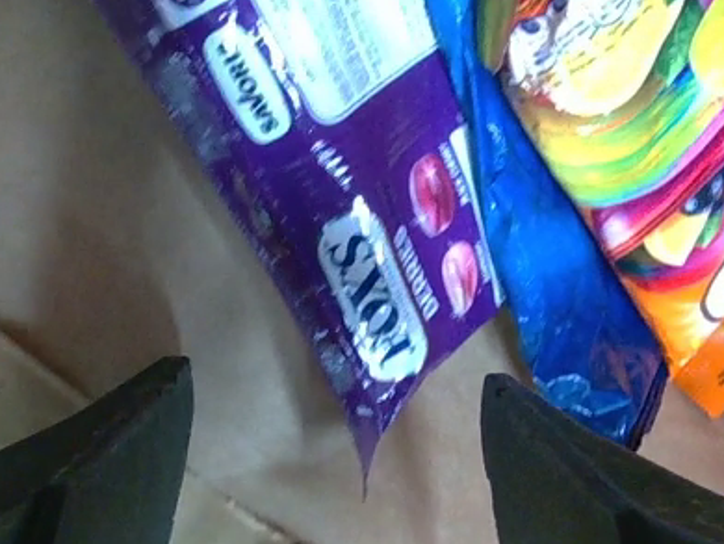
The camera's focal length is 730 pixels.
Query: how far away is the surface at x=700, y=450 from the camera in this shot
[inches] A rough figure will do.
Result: 9in.
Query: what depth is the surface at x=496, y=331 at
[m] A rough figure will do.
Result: 0.20m.
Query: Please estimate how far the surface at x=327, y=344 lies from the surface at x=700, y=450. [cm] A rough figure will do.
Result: 14cm.
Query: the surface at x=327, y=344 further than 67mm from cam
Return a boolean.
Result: True
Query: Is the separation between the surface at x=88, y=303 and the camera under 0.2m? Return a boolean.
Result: True
